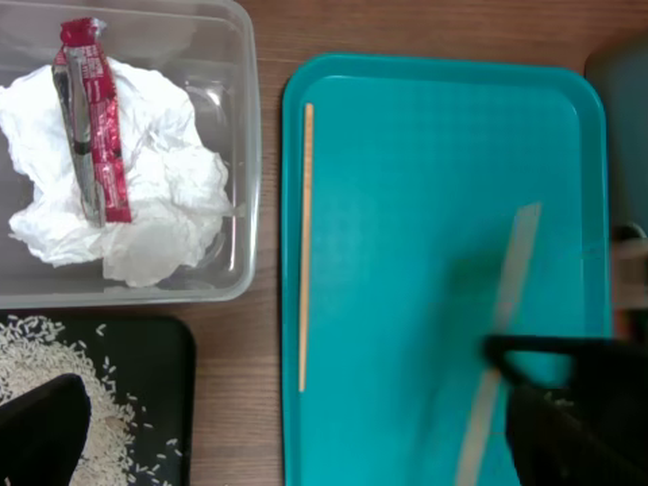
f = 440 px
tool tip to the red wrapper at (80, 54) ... 0.243 meters
